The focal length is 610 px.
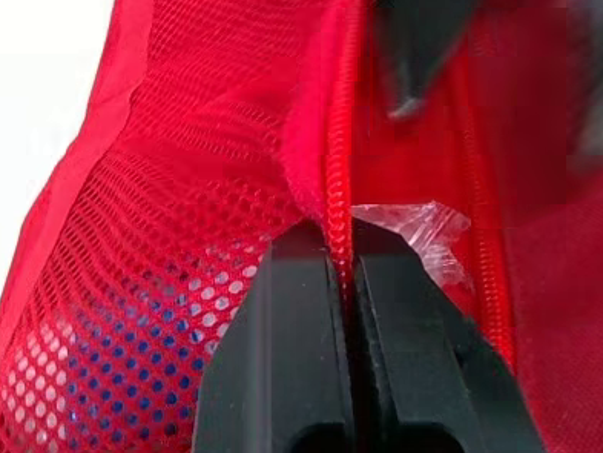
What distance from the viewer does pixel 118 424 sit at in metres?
0.101

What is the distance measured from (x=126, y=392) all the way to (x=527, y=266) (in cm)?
7.2

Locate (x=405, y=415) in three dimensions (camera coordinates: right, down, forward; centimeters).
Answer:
(1.0, 1.8, 5.9)

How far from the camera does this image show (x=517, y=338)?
0.339ft

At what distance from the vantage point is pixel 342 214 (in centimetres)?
8.1

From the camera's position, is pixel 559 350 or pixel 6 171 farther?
pixel 6 171

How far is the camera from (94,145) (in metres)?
0.156

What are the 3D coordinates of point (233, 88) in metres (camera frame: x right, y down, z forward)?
(-0.017, -0.034, 0.146)

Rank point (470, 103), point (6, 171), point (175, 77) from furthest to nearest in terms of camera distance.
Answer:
point (6, 171) > point (175, 77) > point (470, 103)

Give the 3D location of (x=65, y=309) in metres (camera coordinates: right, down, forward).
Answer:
(-0.047, 0.016, 0.118)

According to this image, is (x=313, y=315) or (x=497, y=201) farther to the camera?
(x=497, y=201)

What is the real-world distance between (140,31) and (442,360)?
0.510 ft

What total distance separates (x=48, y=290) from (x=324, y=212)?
72 mm

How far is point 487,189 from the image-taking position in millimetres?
116

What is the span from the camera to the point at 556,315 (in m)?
0.103

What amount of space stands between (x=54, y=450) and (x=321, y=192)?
0.065 meters

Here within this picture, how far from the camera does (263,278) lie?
7.3cm

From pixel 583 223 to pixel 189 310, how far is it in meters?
0.071

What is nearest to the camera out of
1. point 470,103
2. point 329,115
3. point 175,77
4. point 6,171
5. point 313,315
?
point 313,315

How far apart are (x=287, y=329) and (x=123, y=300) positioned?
56 millimetres

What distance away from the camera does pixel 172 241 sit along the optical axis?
0.380 ft

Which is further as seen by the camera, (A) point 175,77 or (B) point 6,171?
(B) point 6,171

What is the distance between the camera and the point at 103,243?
0.408 feet
